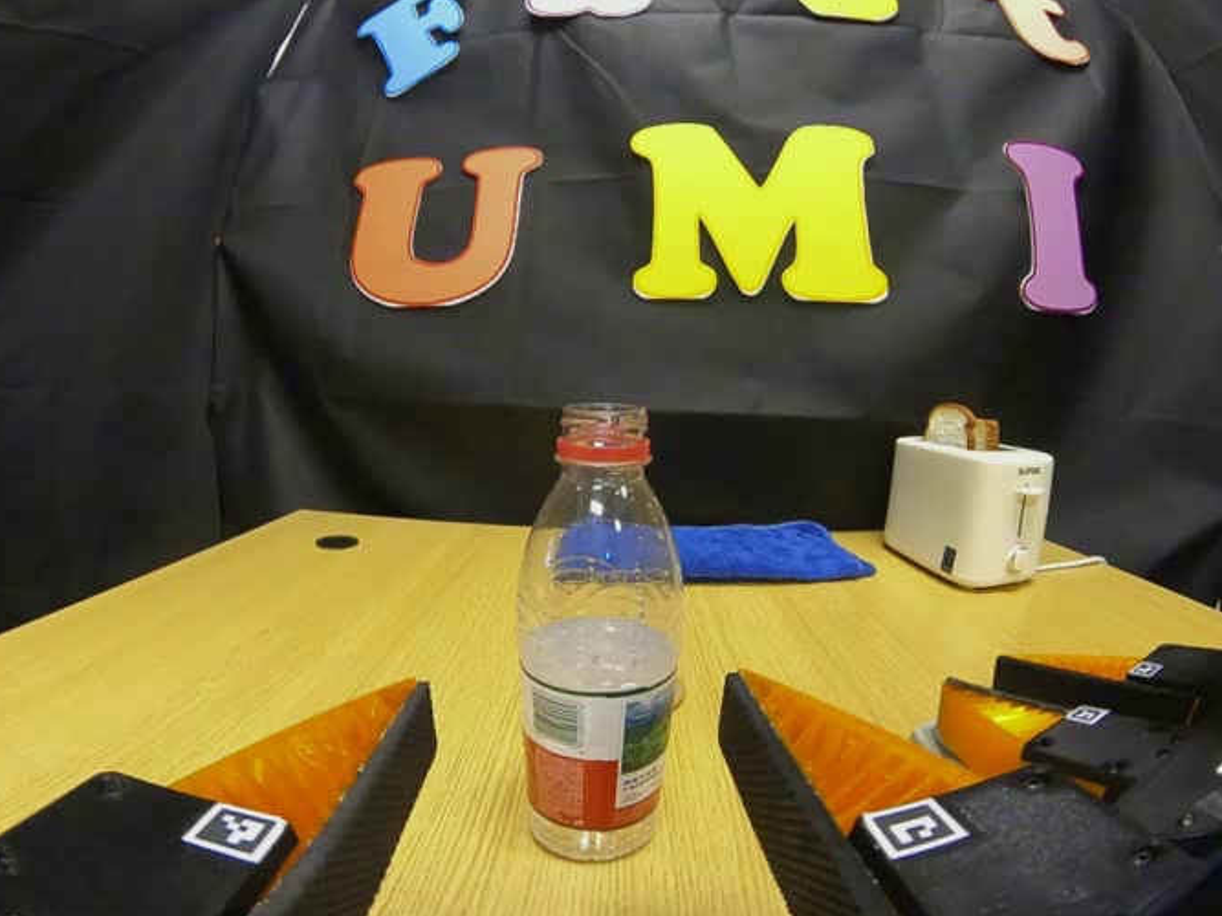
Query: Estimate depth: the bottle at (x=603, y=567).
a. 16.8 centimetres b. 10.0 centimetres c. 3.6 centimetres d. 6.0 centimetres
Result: a. 16.8 centimetres
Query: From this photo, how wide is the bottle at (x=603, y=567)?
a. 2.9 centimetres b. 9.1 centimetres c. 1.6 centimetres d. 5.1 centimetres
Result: d. 5.1 centimetres
